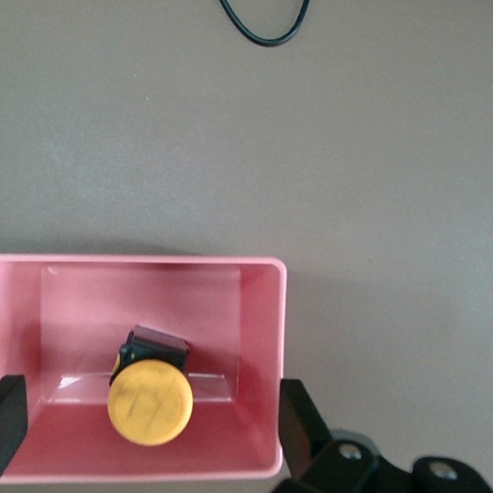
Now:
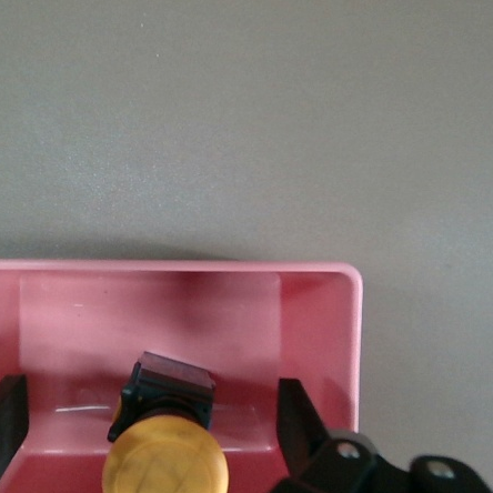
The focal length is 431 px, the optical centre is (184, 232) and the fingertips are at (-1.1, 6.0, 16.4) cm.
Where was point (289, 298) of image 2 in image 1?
[245, 285]
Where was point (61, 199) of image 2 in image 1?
[73, 208]
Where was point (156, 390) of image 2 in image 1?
[145, 350]
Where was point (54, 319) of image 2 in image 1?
[69, 301]
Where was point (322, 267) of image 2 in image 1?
[259, 260]
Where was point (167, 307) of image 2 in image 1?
[153, 291]
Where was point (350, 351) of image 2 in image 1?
[279, 324]
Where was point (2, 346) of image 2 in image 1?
[32, 322]
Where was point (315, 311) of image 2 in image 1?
[259, 295]
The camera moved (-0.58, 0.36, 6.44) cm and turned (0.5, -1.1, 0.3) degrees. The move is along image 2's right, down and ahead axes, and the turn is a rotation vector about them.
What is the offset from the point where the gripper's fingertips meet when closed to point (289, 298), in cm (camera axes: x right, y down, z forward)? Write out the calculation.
In image 1: (245, 285)
Lens distortion: small
Without the rotation = (245, 285) rotated by (-0.5, 1.1, -0.3) degrees = (254, 289)
Shift in x = 254 − 289 = -35 px
Pixels from centre = 254 − 184 = 70 px
Depth = (focal length × move right − pixels from centre × move ahead) / shift = (431 × (-0.58) − 70 × 6.44) / (-35) = (-249.98 − 450.8) / (-35) = -700.78 / (-35) = 20.0 cm
Right of the camera = (x − centre x) × depth / focal length = (289 − 184) × 20.0 / 431 = 4.9 cm
Down from the camera = (y − centre y) × depth / focal length = (298 − 232) × 20.0 / 431 = 3.1 cm
Offset = (right, down, depth) − fingertips = (4.9, 3.1, 20.0) − (-1.1, 6.0, 16.4) = (6.0, -2.9, 3.6) cm
Would the fingertips close on that exact spot? no
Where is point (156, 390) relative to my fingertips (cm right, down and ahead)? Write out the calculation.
In image 1: (145, 350)
Lens distortion: small
Without the rotation = (145, 350) rotated by (-0.5, 1.1, -0.3) degrees = (154, 354)
Shift in y = 354 − 390 = -36 px
Pixels from centre = 354 − 232 = 122 px
Depth = (focal length × move down − pixels from centre × move ahead) / shift = (431 × 0.36 − 122 × 6.44) / (-36) = (155.16 − 785.68) / (-36) = -630.52 / (-36) = 17.5 cm
Right of the camera = (x − centre x) × depth / focal length = (156 − 184) × 17.5 / 431 = -1.1 cm
Down from the camera = (y − centre y) × depth / focal length = (390 − 232) × 17.5 / 431 = 6.4 cm
Offset = (right, down, depth) − fingertips = (-1.1, 6.4, 17.5) − (-1.1, 6.0, 16.4) = (0.0, 0.4, 1.1) cm
Would the fingertips close on that exact spot? maybe
